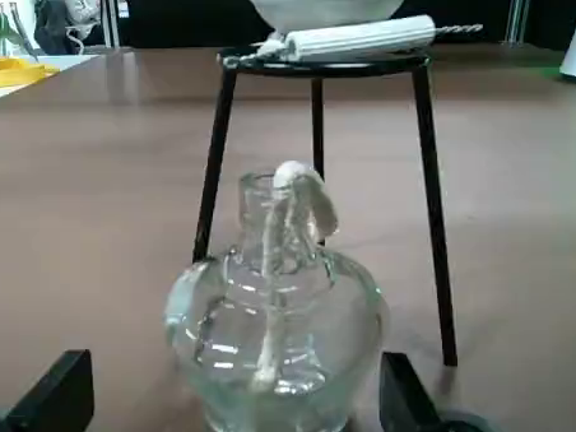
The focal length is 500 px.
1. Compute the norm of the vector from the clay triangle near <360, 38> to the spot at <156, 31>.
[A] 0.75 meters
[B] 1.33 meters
B
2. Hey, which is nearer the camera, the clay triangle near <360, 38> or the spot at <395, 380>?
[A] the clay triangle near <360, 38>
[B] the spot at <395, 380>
B
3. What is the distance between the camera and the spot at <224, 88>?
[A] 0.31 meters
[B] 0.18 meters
B
